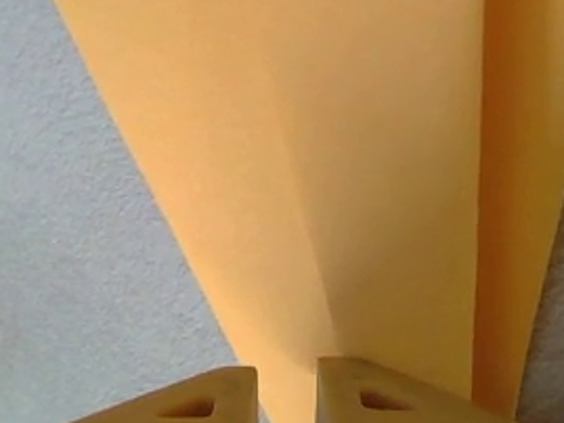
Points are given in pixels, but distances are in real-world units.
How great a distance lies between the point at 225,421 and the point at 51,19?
73 mm

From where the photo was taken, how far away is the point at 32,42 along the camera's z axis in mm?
131

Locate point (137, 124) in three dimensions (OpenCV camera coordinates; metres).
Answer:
(-0.021, -0.012, 0.117)

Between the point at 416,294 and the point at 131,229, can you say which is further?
the point at 131,229

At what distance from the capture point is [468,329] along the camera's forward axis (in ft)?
0.284

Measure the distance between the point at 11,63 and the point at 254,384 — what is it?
78 millimetres

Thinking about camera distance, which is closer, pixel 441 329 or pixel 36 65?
pixel 441 329

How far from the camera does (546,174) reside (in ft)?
0.243

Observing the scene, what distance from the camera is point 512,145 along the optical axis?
0.075 meters

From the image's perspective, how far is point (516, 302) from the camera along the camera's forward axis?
3.20 inches

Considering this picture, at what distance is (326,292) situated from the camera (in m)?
0.100

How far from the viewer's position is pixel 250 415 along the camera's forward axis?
83 mm

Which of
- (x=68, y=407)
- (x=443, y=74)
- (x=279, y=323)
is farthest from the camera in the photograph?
(x=68, y=407)

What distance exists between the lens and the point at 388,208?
0.088 m

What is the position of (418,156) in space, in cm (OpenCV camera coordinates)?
(1.4, -0.6, 8.2)

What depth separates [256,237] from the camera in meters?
0.106

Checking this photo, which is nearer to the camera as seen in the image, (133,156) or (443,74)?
(443,74)

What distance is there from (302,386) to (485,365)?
30 millimetres

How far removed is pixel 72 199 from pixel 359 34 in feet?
0.239

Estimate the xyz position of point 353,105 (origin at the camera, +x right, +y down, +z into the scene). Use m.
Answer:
(0.007, -0.011, 0.086)

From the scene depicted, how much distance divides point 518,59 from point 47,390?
0.130 m

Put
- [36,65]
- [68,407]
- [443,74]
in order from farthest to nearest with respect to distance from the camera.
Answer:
[68,407]
[36,65]
[443,74]
